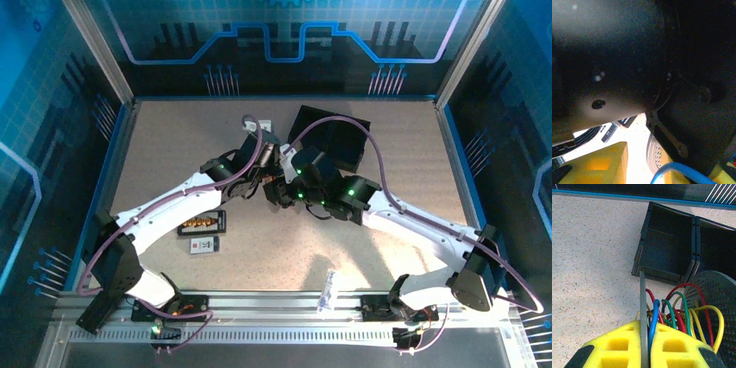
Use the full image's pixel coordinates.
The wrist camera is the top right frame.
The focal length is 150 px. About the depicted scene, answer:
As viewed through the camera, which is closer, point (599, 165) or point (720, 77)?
point (720, 77)

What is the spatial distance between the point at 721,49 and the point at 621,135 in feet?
1.13

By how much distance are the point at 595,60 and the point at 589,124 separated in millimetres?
20

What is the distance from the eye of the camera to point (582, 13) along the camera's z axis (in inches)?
1.24

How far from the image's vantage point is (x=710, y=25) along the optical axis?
35 mm

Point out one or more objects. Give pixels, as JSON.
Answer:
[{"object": "blue cable", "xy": [684, 166]}]

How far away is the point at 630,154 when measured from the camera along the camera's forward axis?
326mm

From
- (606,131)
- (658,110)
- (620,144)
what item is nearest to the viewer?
(658,110)

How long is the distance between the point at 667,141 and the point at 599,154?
35 mm

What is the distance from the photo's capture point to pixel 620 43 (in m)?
0.04

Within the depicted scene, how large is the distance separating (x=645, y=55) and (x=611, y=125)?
1.120ft

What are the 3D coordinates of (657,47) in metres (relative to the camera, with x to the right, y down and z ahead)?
(0.004, -0.012, 0.042)

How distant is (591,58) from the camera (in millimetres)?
34

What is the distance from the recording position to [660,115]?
6.3 centimetres

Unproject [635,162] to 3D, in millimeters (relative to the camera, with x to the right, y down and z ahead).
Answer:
(-18, 149, 315)

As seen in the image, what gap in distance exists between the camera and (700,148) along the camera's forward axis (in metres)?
0.05

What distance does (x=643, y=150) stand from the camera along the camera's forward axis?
1.052ft

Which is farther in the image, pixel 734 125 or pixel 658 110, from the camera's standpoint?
pixel 658 110
